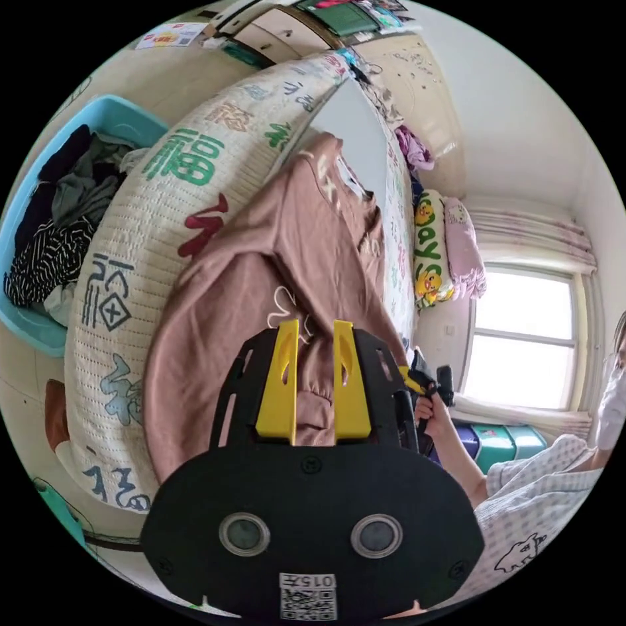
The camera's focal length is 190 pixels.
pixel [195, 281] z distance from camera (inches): 6.4
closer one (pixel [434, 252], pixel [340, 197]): pixel [340, 197]
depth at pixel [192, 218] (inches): 6.7
